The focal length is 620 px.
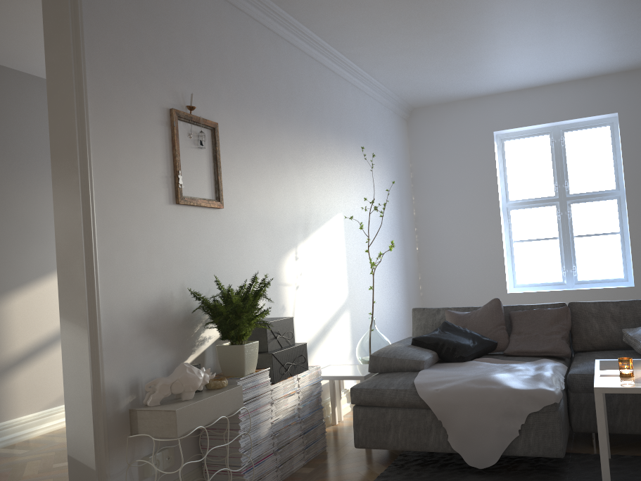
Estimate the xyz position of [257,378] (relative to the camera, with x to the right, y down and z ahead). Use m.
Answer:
(-0.31, 0.68, 3.08)

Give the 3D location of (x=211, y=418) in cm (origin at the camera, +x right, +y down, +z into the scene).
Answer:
(-46, 75, 263)

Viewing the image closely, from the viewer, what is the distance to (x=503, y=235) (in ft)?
21.6

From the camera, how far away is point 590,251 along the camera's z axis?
21.0 feet

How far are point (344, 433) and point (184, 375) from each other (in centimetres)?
179

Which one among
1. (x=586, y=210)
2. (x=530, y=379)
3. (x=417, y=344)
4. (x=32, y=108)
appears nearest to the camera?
(x=530, y=379)

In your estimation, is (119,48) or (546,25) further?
(546,25)

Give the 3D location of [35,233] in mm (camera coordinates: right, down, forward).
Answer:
(-2208, -54, 4871)

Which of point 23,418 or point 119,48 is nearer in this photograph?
point 119,48

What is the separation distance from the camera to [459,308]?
14.7 feet

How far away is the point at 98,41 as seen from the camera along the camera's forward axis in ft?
8.71

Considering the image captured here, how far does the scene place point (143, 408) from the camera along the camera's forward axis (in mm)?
2506

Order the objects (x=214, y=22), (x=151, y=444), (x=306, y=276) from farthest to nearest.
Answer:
(x=306, y=276)
(x=214, y=22)
(x=151, y=444)

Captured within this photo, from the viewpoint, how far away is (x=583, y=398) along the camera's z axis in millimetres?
3338

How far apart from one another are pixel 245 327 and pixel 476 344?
1.59 meters

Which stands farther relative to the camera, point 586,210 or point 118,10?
point 586,210

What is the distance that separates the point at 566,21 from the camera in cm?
464

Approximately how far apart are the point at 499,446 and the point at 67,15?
2.75 m

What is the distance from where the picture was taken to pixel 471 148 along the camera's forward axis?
21.9 ft

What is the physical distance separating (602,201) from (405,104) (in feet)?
7.45

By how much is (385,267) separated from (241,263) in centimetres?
256

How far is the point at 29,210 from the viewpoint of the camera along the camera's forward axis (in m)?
4.84

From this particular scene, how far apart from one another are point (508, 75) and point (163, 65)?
12.8 ft
